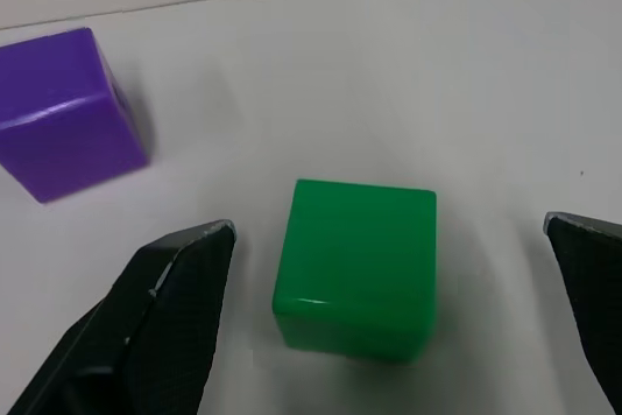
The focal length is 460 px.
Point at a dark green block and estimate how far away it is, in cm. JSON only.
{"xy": [355, 268], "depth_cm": 8.2}
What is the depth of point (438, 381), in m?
0.096
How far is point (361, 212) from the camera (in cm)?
8.9
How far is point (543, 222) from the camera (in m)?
0.117
